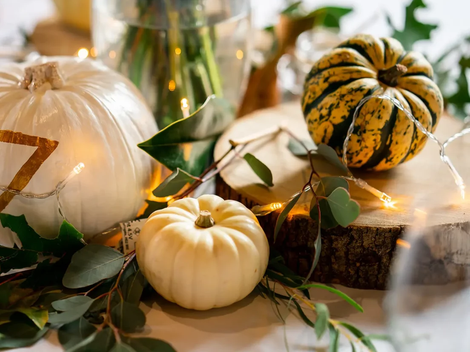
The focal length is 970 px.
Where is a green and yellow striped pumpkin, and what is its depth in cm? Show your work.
Position in the image: (376, 114)
Edge pixels: (307, 79), (437, 122)
Size in the image = √((437 - 307)² + (122 - 79)²) = 137 px
True size ≈ 9.1 cm
Distance = focal length · true size / size in the image = 970 · 9.1 / 137 = 64.4 cm
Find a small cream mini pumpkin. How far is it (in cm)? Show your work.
Position in the image: (202, 252)
Edge pixels: (137, 251), (268, 253)
Size in the image = √((268 - 137)² + (253 - 251)²) = 131 px
True size ≈ 7.9 cm
Distance = focal length · true size / size in the image = 970 · 7.9 / 131 = 58.5 cm
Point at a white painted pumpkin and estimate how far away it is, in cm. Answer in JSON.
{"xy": [64, 120], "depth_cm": 62.7}
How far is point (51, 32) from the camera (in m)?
0.948
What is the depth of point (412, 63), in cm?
66.1
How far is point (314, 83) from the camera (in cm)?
66.8
